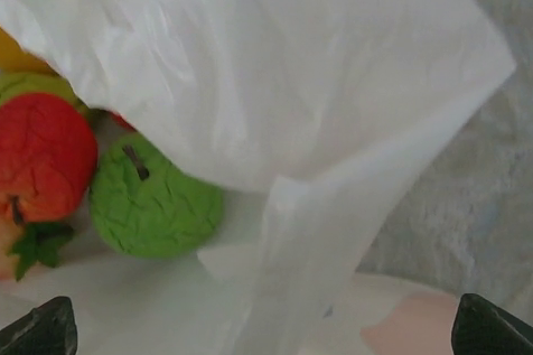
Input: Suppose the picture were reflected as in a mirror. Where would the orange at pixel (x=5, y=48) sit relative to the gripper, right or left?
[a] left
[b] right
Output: b
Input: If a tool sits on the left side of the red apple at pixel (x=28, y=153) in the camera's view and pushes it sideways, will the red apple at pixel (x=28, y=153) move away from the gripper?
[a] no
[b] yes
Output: a
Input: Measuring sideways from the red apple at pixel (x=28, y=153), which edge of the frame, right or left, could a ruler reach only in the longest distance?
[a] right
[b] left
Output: a
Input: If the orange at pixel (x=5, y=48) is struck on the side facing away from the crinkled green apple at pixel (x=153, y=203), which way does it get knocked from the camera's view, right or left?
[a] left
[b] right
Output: b
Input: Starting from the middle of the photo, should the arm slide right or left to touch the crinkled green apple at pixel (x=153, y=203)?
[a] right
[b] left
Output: b
